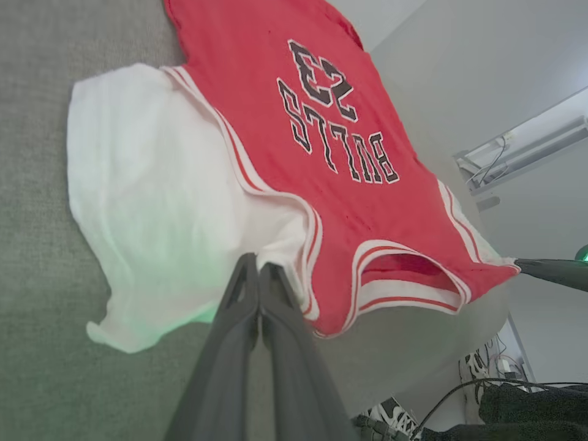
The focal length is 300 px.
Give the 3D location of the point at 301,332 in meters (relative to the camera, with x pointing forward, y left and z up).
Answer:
(0.071, -0.002, -0.027)

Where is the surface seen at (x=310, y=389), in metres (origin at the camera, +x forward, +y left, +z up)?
(0.058, -0.003, -0.034)

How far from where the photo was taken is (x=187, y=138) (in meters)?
0.170

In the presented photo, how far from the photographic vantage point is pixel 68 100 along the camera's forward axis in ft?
0.471

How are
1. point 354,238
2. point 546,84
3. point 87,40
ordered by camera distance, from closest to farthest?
point 87,40 → point 354,238 → point 546,84

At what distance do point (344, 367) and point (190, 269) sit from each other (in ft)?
0.509

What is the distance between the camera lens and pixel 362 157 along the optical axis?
316 mm

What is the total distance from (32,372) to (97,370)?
2.4cm

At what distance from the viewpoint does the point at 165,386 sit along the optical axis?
13.9 cm

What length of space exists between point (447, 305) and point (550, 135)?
1.375 m

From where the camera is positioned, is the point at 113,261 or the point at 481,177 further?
the point at 481,177

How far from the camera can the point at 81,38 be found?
15.9 cm

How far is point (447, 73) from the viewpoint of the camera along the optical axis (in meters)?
0.981

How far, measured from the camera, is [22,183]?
119 mm

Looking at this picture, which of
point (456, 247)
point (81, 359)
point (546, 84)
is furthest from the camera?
point (546, 84)

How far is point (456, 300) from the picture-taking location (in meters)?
0.274

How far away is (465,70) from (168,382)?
116.5 centimetres

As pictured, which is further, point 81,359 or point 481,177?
point 481,177

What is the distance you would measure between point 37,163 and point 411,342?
0.332 m

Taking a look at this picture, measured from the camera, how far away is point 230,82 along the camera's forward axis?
0.221 m

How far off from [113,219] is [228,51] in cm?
16.6

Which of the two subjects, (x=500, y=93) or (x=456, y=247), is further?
(x=500, y=93)

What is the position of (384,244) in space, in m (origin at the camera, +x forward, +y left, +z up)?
(0.262, -0.075, -0.020)
